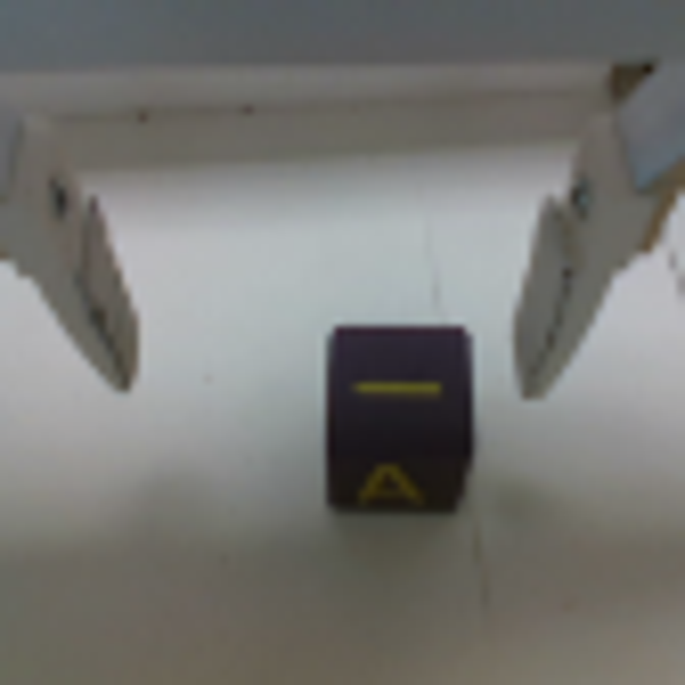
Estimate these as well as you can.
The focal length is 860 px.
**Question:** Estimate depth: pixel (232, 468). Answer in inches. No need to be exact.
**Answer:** ~9 in

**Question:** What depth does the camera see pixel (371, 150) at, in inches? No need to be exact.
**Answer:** ~11 in

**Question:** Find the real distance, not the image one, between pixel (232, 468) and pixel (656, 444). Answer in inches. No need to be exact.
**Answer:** ~4 in

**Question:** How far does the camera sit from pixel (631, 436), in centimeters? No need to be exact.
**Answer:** ~23 cm

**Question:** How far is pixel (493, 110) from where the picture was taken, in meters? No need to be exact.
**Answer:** ~0.29 m

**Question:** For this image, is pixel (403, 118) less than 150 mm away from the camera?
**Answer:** No

